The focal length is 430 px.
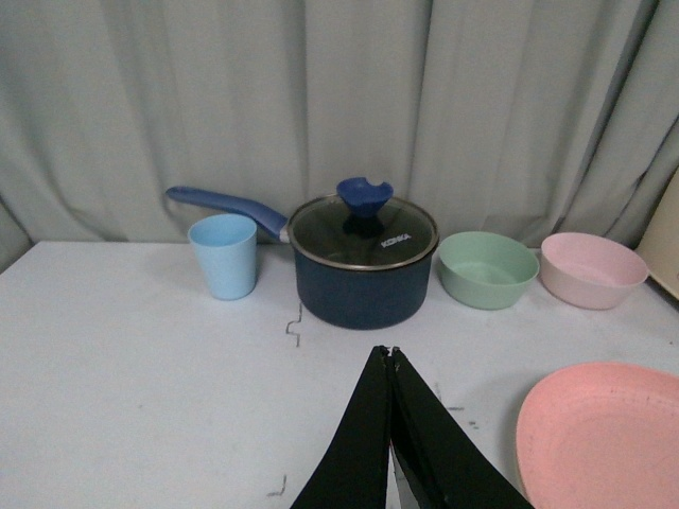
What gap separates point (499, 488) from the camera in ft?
0.20

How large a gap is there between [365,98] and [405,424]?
0.44 metres

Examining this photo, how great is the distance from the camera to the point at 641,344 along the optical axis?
0.46 m

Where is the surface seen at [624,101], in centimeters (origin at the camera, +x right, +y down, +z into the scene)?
(32.6, -18.2, 47.9)

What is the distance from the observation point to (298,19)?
0.43m

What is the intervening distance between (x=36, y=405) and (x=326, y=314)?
0.946 ft

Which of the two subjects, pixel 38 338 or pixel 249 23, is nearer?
pixel 249 23

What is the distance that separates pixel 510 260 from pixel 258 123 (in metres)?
0.36

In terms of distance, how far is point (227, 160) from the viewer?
513 mm

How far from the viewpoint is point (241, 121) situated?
0.48 m

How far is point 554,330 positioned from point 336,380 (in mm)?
256

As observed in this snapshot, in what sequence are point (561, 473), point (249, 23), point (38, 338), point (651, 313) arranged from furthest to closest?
point (651, 313) → point (38, 338) → point (249, 23) → point (561, 473)

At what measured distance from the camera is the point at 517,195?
0.55m

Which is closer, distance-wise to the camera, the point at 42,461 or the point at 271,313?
the point at 42,461

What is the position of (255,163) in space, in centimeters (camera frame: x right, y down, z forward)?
(-10.2, -11.8, 51.7)

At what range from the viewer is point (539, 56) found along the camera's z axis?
44.9 cm

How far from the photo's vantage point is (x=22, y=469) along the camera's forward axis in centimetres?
33.8
